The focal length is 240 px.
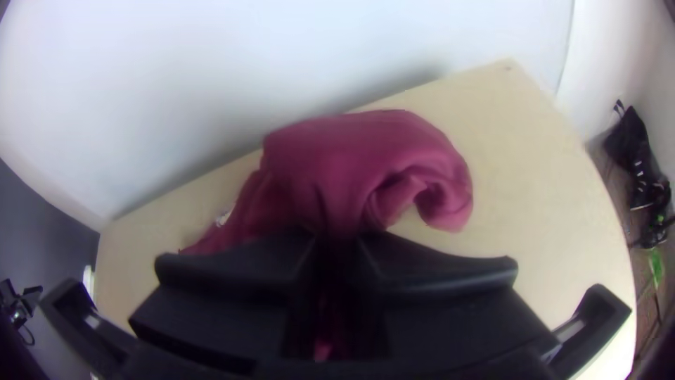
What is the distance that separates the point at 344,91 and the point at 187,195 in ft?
1.037

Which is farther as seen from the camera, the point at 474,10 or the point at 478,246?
the point at 474,10

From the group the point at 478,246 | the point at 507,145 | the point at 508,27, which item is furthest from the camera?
the point at 508,27

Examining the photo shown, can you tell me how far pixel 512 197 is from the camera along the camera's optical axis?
156 millimetres

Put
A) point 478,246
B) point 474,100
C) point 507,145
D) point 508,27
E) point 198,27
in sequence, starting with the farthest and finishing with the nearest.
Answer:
point 508,27
point 198,27
point 474,100
point 507,145
point 478,246

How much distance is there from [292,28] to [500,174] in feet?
0.995

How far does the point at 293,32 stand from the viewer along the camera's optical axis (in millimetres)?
297

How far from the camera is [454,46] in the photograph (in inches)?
13.22

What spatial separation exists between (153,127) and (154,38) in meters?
0.207

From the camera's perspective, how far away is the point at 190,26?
252mm

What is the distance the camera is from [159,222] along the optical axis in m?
0.344

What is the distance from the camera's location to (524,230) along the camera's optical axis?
13.9cm

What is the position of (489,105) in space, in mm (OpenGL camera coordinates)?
(152, 56, -205)

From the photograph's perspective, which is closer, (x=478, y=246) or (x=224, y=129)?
(x=478, y=246)

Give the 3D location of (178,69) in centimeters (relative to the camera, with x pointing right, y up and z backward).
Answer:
(-25.3, 14.6, -30.2)

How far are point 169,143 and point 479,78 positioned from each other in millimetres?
560

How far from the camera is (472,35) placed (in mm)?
316

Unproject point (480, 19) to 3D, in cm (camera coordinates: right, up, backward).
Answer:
(23.0, 23.0, -29.1)

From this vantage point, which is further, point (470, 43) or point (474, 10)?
point (470, 43)

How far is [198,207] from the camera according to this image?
1.015ft

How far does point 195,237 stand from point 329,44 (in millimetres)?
334

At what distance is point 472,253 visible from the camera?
152 millimetres

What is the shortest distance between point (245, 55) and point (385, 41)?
20.9cm
